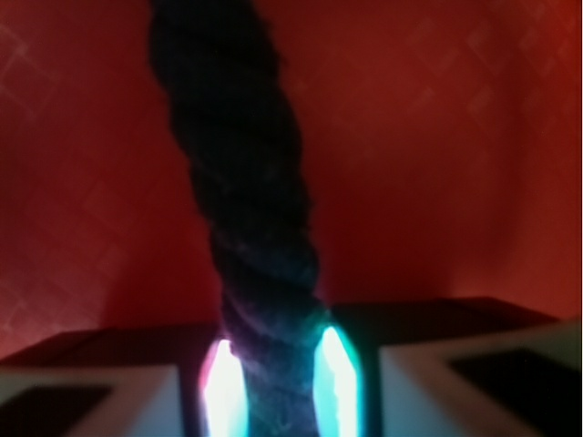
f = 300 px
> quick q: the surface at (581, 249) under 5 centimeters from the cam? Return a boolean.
False
